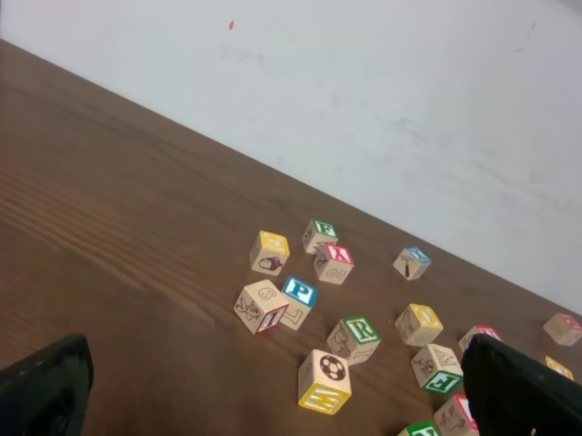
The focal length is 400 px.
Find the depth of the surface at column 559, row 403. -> 6.4 cm.
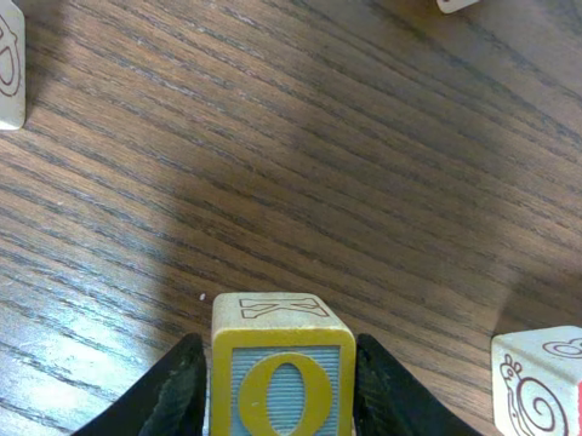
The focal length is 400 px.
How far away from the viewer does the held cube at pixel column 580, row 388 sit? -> 9.4 cm.
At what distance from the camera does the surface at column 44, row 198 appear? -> 9.8 cm.
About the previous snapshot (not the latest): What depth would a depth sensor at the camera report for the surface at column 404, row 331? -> 40.9 cm.
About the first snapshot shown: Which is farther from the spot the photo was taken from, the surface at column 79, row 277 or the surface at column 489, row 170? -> The surface at column 489, row 170.
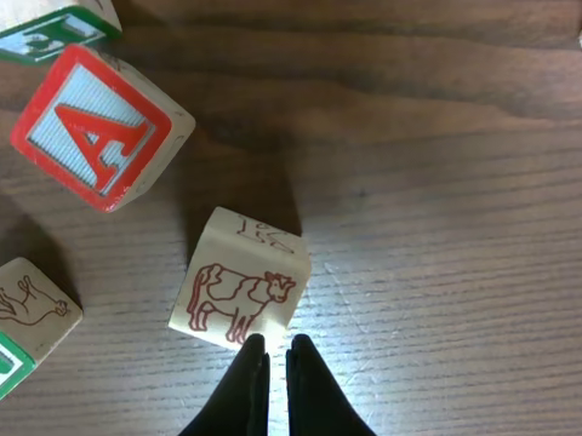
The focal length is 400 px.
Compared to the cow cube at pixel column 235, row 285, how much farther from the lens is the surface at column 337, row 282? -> 3.5 cm.
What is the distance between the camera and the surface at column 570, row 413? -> 15.4 cm.
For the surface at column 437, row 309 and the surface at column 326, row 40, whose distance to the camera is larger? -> The surface at column 437, row 309.
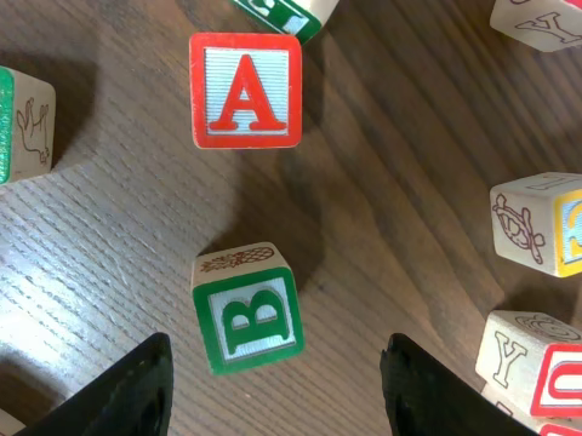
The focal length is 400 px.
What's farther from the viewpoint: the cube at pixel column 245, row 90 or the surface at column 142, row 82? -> The surface at column 142, row 82.
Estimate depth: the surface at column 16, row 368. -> 13.3 cm.
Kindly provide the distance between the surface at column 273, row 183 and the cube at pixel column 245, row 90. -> 4.3 cm.
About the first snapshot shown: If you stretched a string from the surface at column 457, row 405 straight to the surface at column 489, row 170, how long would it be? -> 37.6 cm.
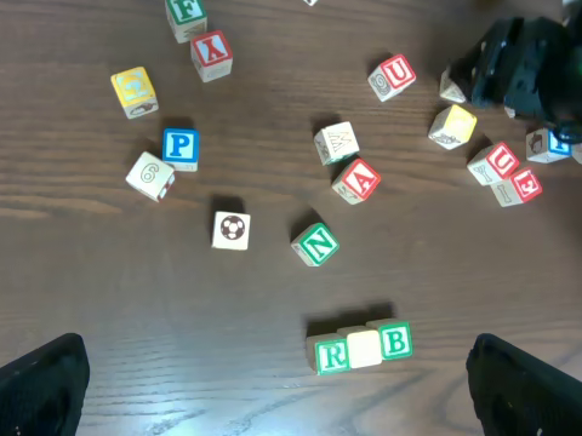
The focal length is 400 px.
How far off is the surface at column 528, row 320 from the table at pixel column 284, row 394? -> 27.2 cm.
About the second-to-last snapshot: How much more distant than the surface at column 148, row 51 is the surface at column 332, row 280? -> 2.9 cm.
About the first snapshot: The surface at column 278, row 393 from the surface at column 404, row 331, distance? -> 17.2 cm.
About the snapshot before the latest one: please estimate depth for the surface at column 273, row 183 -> 14.1 cm.
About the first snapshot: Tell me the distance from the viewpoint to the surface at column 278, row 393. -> 29.2 cm.
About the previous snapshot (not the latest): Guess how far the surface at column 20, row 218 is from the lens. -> 12.5 cm.
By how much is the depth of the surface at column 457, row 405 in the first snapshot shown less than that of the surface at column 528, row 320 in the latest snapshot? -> 10.7 cm.
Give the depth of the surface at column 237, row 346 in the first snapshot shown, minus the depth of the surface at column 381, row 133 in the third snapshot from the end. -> 18.7 cm.
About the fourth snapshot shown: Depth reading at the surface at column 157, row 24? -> 12.3 cm.
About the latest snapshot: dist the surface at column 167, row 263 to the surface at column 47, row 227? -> 10.7 cm.
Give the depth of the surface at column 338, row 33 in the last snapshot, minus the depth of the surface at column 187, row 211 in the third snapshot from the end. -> 29.4 cm.
